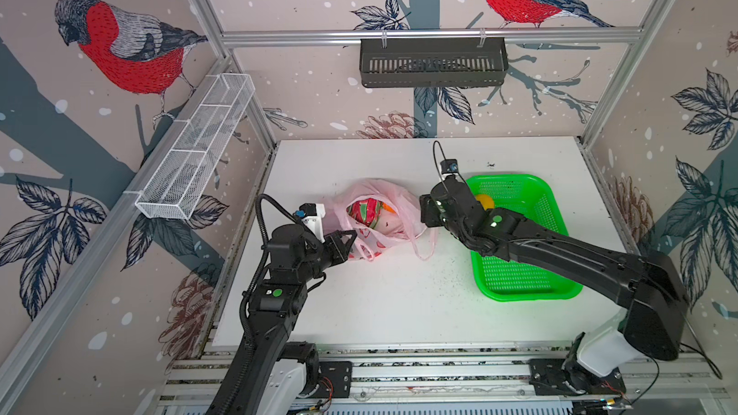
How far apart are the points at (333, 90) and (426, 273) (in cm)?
67.2
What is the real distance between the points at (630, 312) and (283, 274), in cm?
54.8
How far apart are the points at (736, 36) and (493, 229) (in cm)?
65.8
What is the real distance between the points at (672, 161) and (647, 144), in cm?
11.9
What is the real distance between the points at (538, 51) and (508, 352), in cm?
85.7
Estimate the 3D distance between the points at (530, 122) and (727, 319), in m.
0.77
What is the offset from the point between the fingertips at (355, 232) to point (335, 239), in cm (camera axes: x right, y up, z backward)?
-2.5, 0.6, 10.3
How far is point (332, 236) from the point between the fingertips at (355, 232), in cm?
10.9
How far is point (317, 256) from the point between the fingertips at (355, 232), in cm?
13.7
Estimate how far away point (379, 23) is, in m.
0.97
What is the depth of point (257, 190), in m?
1.17
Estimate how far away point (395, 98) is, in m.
1.17
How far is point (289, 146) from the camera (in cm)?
126.7
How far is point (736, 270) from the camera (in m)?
0.68
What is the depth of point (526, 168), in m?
1.17
